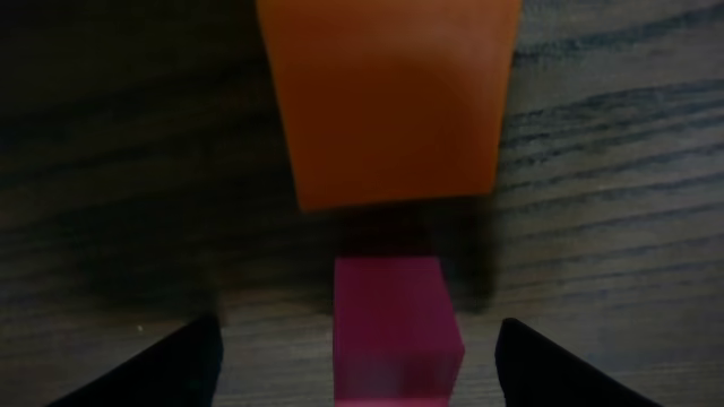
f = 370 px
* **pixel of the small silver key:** Not found.
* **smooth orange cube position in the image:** x=390, y=102
